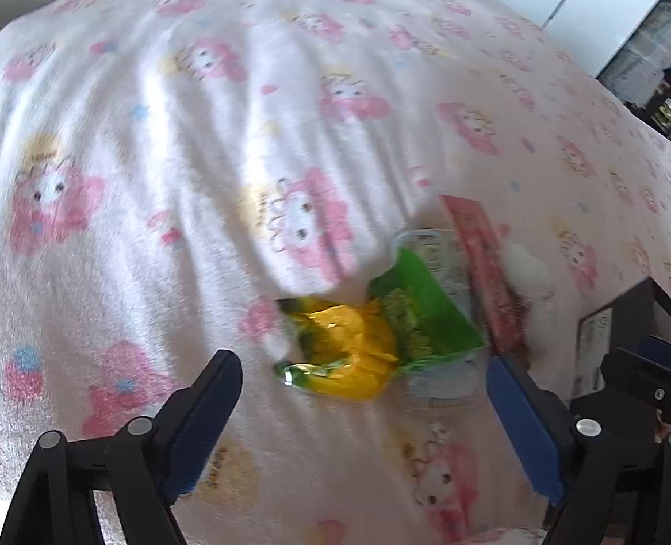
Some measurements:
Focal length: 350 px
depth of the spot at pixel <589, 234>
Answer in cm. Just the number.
37.8
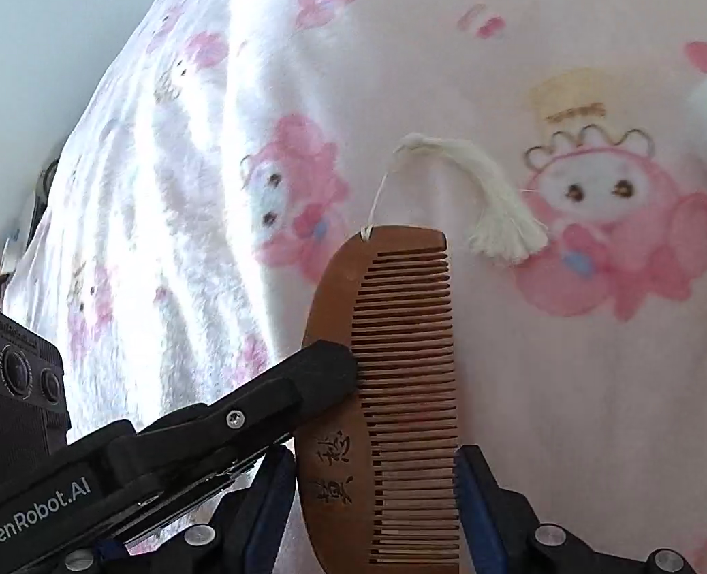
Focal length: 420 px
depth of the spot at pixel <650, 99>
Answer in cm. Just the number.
12.5
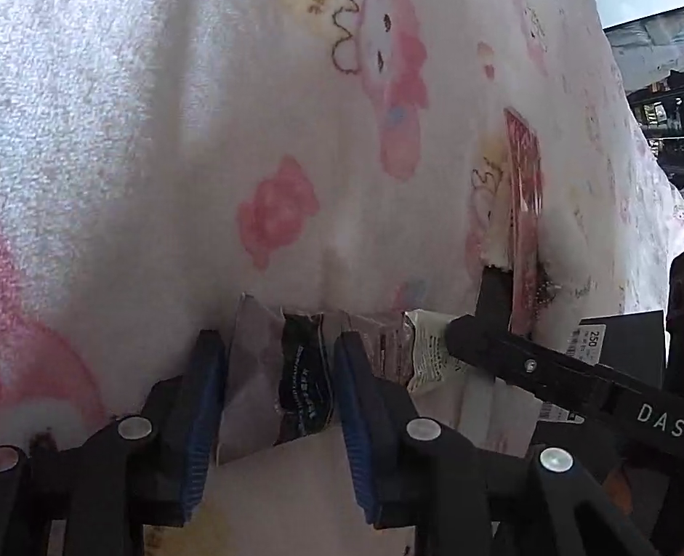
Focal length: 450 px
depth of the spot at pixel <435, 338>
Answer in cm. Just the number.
18.0
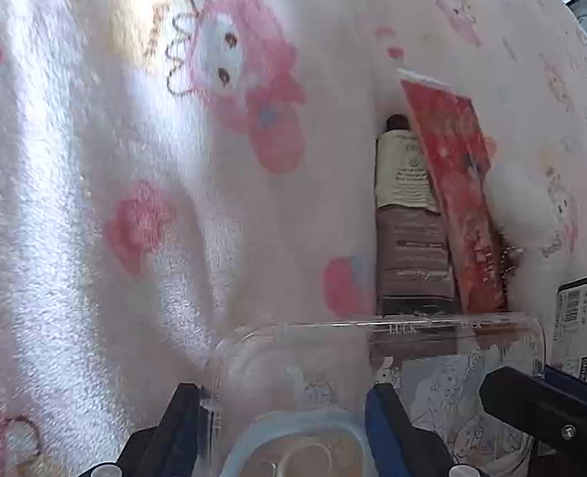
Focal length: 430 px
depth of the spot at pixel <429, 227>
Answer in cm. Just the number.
20.6
